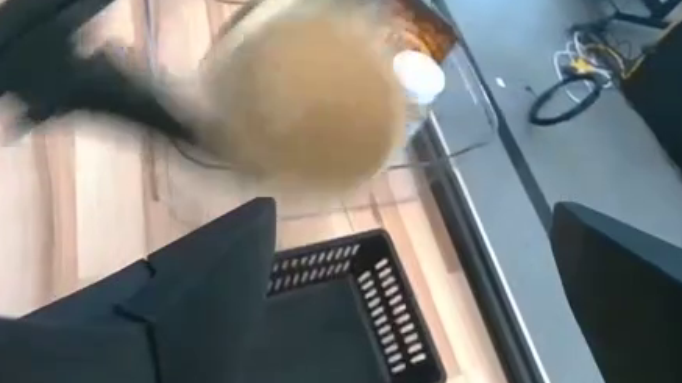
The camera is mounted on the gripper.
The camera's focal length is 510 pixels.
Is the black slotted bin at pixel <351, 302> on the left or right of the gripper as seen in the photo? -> left
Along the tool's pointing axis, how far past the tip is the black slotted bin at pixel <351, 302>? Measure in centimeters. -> 22.0 cm
